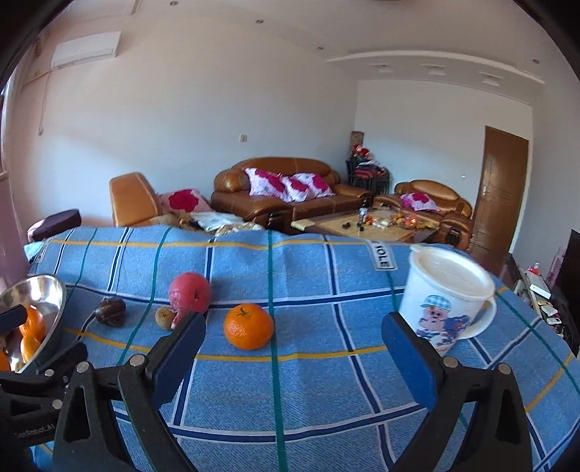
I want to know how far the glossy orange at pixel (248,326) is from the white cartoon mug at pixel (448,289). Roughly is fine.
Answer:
18 centimetres.
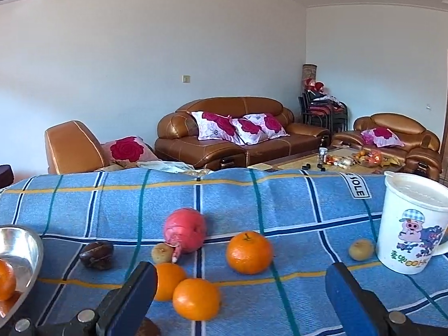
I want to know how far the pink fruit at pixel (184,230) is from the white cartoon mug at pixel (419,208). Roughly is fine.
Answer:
25 centimetres.
